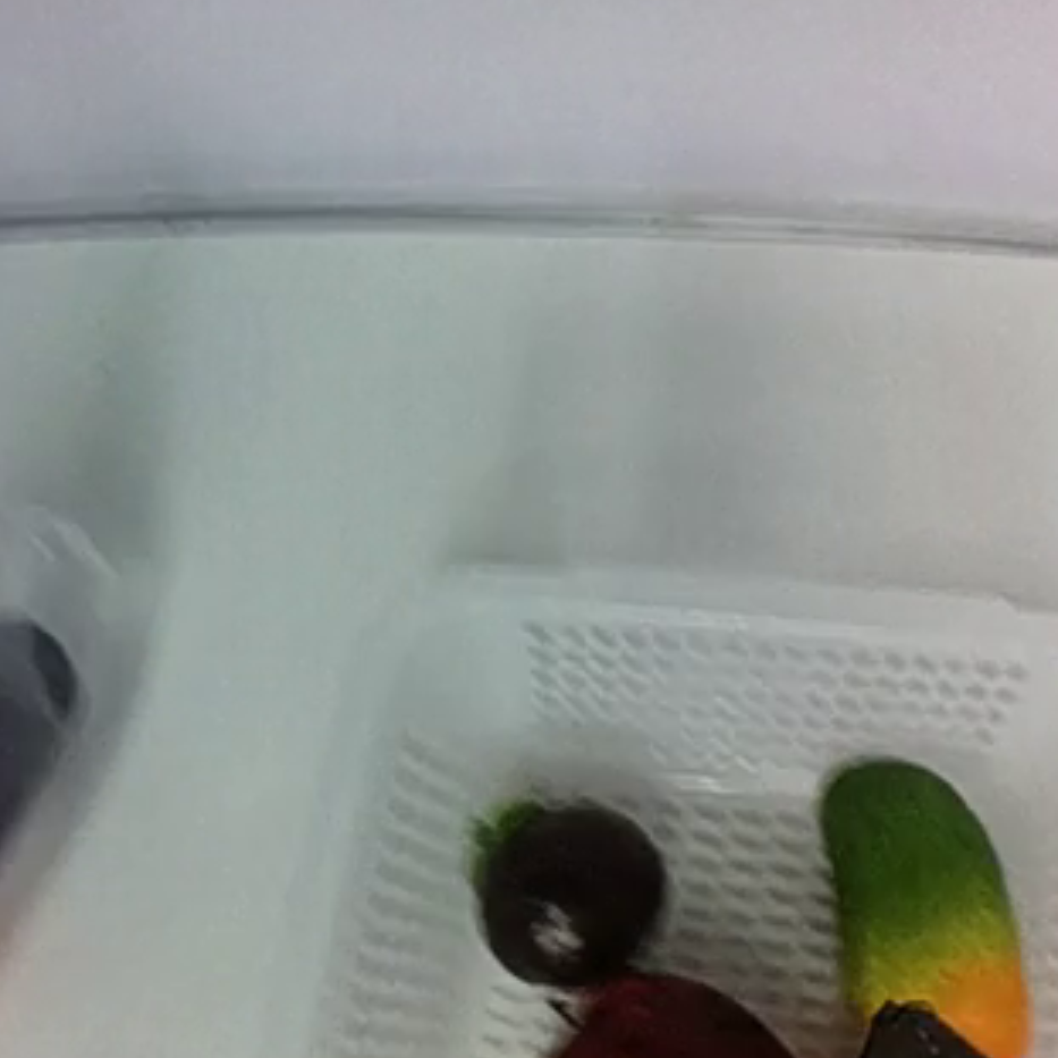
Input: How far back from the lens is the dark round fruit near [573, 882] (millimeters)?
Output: roughly 359 millimeters
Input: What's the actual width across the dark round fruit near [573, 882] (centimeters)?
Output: roughly 6.1 centimeters
